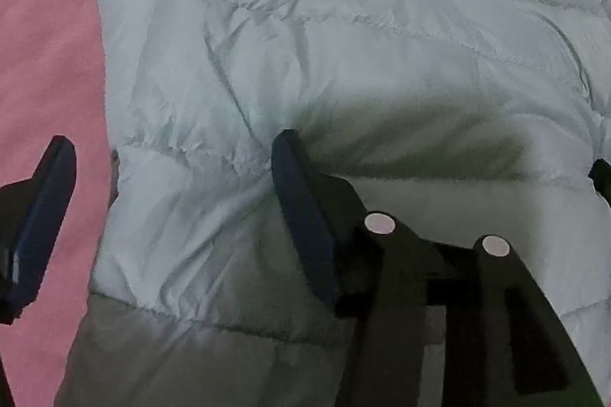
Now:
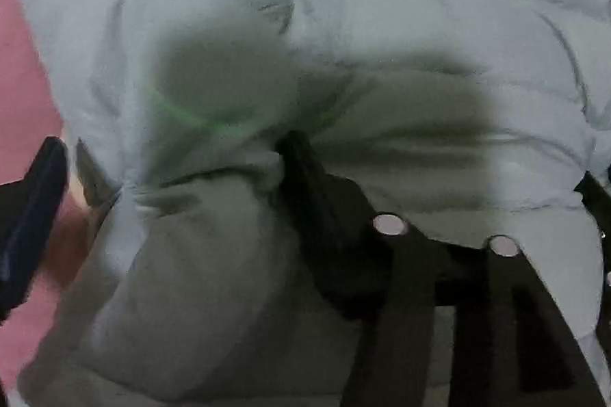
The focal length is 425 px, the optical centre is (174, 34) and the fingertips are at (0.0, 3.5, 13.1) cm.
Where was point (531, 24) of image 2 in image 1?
[533, 25]
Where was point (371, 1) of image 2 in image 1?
[385, 10]
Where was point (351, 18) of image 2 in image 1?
[365, 25]
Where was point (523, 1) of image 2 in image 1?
[524, 6]
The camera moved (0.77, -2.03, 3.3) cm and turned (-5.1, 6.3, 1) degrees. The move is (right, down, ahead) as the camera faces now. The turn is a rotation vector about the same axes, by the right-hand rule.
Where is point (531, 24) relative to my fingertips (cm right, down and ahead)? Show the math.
Match in image 1: (533, 25)
Lens distortion: too large to triangulate
Estimated depth ~ 14.2 cm
Right of the camera ~ 16.3 cm
Down from the camera ~ -0.4 cm
Offset = (right, down, depth) - fingertips = (16.3, -0.4, 14.2) - (0.0, 3.5, 13.1) = (16.3, -3.9, 1.1) cm
Between the fingers? no
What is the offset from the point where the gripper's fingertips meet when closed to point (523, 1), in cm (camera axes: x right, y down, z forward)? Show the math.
Match in image 1: (524, 6)
Lens distortion: too large to triangulate
Estimated depth ~ 15.1 cm
Right of the camera ~ 16.7 cm
Down from the camera ~ -1.5 cm
Offset = (right, down, depth) - fingertips = (16.7, -1.5, 15.1) - (0.0, 3.5, 13.1) = (16.7, -5.0, 2.0) cm
Between the fingers? no
